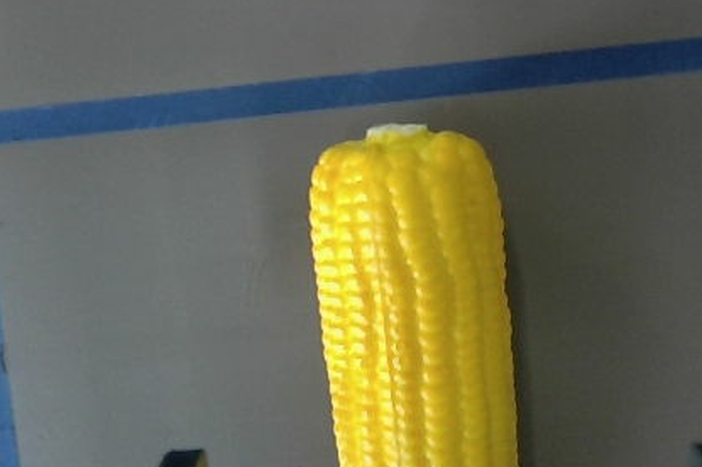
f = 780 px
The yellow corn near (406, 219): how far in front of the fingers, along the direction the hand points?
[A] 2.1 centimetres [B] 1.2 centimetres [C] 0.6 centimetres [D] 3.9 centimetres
D
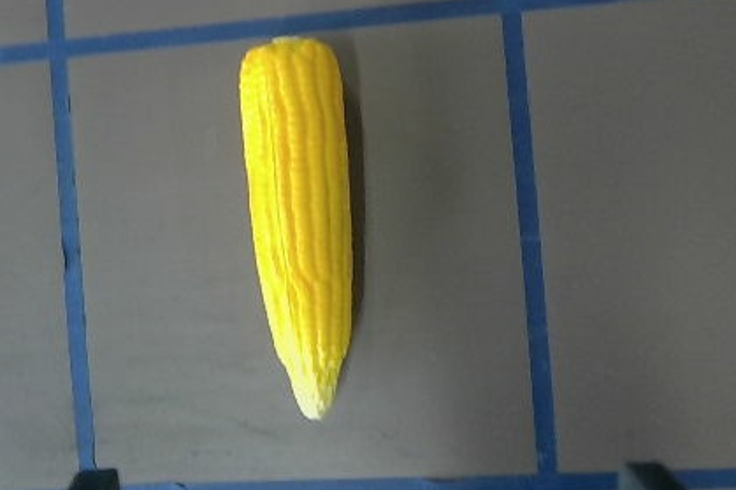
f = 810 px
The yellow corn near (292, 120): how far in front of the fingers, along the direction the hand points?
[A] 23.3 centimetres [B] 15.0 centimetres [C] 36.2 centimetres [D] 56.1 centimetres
A
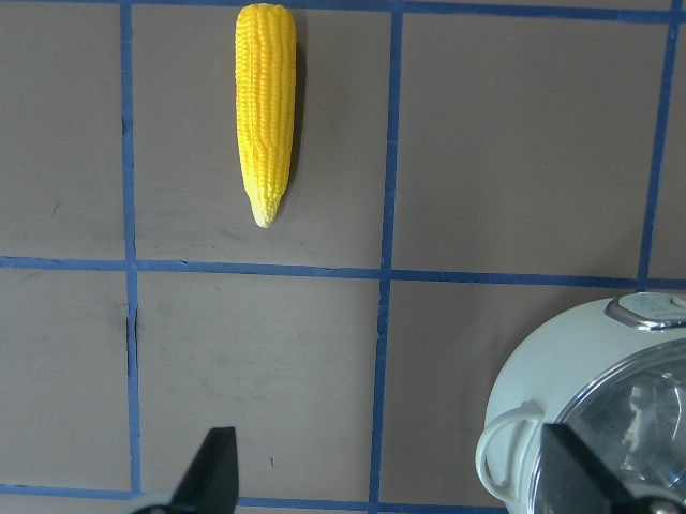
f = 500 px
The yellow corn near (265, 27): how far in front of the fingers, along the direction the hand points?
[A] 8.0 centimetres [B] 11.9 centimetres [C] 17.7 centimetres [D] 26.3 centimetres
D
